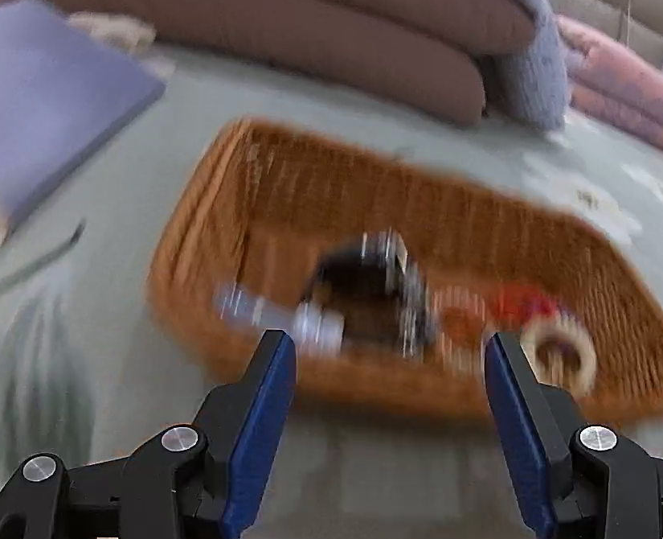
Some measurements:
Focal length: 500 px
Looking through the camera, the basket located at (646,372) is about 10.0 in away.
Looking through the camera, the surface at (429,253) is about 13.3 in away.
Looking through the camera, the surface at (51,396) is about 7.3 in away.
Looking through the camera, the surface at (460,131) is about 25.3 in away.
Looking through the camera, the surface at (122,219) is about 11.5 in away.
Looking through the camera, the surface at (22,366) is about 7.5 in away.
The camera sees the surface at (117,280) at a depth of 9.9 in.
